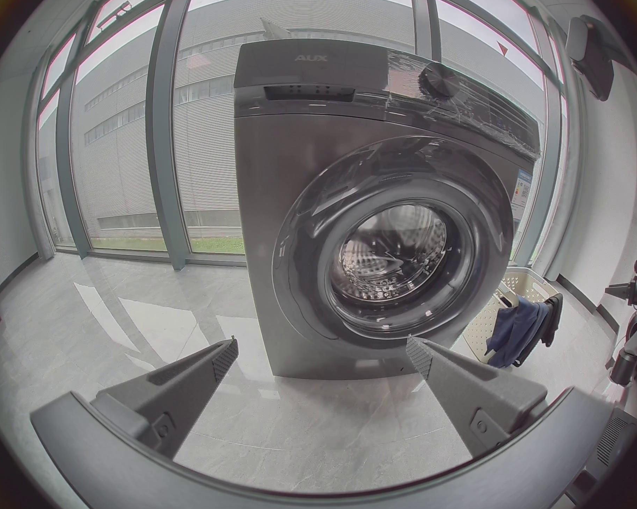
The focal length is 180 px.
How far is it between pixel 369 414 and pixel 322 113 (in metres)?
0.745

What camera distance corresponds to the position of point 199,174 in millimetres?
907

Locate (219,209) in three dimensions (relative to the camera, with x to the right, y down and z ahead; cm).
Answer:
(-61.1, -27.6, 102.1)

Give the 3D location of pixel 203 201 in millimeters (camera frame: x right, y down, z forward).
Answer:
(-710, -326, 990)

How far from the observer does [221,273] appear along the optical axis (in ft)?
3.493

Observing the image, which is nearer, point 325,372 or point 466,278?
point 466,278

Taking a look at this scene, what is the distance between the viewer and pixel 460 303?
1.113ft

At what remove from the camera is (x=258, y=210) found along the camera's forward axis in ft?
0.896

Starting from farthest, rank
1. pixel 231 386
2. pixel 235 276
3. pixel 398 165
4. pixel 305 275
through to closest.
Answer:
pixel 235 276
pixel 231 386
pixel 305 275
pixel 398 165

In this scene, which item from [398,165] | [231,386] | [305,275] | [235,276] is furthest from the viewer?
[235,276]

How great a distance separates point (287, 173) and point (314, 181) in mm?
51

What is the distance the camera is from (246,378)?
1.753ft

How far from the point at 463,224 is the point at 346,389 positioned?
23.29 inches

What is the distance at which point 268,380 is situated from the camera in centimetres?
53.9

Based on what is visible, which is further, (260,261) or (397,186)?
(260,261)

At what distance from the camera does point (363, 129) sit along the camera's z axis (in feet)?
0.693

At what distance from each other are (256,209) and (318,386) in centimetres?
58.4

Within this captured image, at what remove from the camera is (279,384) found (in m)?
0.531

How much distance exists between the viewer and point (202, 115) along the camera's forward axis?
2.430 ft

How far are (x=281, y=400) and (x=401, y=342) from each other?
1.361 feet

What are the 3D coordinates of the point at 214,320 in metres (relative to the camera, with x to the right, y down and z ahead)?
(-0.474, 0.306, 0.741)

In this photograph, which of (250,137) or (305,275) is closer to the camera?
(250,137)

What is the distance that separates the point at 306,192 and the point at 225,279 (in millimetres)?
983
